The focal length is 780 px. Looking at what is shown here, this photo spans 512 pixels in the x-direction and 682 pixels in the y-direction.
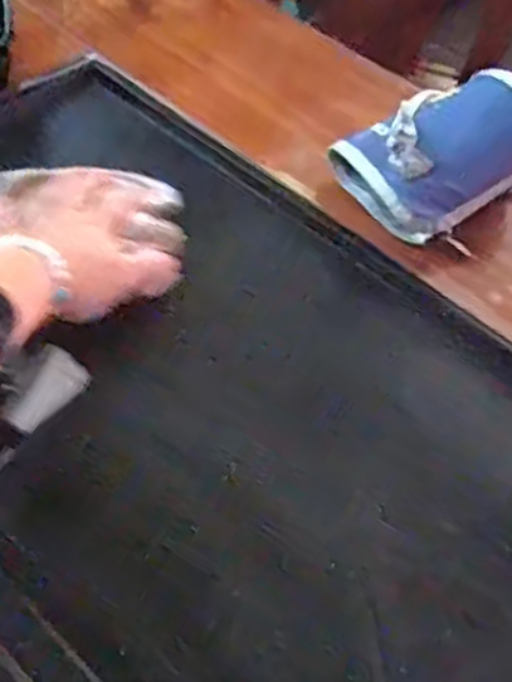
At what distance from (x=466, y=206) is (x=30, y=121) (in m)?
0.368

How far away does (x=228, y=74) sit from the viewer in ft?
2.590

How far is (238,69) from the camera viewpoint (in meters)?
0.796

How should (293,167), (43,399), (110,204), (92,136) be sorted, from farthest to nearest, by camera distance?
(293,167)
(92,136)
(110,204)
(43,399)

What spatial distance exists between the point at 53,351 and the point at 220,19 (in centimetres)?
50.9

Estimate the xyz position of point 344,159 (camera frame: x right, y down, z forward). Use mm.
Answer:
(66, -139, 617)

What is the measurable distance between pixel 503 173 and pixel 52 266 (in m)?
0.336

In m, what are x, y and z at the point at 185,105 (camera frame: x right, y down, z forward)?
(-0.070, -0.227, 0.766)

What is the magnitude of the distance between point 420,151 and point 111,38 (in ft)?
1.100

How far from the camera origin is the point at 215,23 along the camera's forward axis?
0.810m

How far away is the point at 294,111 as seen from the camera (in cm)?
79.7

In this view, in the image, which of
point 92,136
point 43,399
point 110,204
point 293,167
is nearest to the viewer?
point 43,399

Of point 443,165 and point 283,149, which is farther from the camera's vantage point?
point 283,149

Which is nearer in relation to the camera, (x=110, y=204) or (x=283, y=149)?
(x=110, y=204)

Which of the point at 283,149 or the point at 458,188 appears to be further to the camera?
the point at 283,149

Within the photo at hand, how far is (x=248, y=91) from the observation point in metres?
0.790

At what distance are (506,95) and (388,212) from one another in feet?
0.386

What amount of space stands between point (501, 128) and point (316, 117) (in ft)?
0.823

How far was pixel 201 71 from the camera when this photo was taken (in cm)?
78.1

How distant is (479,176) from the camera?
0.587 m

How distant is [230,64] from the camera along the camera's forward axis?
0.795 metres

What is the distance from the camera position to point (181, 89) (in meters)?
0.768

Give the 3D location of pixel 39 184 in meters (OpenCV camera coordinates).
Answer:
(-0.171, -0.124, 0.611)
